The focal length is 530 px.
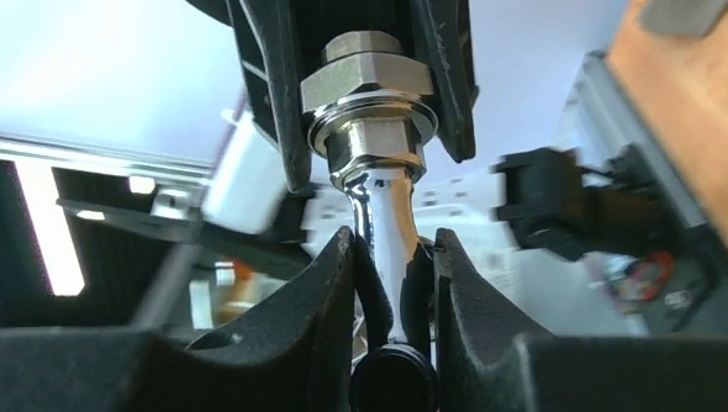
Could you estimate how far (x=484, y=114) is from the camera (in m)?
0.756

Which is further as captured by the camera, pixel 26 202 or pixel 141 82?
pixel 26 202

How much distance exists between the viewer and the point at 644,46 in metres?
0.536

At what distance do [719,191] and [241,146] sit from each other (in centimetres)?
37.5

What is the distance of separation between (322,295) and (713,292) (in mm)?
398

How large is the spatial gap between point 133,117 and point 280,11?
0.737 metres

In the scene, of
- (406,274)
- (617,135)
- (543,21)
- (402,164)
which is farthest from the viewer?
(543,21)

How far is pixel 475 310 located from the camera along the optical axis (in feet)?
0.292

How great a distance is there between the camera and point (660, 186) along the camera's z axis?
1.519 feet

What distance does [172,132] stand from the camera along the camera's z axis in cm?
83.2

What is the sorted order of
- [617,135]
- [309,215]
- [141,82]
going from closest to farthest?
[309,215] → [617,135] → [141,82]

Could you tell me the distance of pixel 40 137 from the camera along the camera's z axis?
85.9 cm

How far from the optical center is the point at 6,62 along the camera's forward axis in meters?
0.778

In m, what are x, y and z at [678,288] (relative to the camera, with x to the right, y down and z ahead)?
(0.261, 0.069, 0.418)

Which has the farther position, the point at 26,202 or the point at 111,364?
the point at 26,202

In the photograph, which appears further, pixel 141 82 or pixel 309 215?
pixel 141 82

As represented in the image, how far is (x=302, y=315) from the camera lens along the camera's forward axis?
0.083m

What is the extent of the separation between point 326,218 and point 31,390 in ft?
1.585

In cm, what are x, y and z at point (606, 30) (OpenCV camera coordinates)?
(31.9, -23.1, 65.3)

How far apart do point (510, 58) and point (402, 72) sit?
60.9 centimetres

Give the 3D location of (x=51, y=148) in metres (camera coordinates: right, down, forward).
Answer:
(-0.468, -0.089, 0.847)

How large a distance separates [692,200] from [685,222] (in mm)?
20

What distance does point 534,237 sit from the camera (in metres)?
0.438
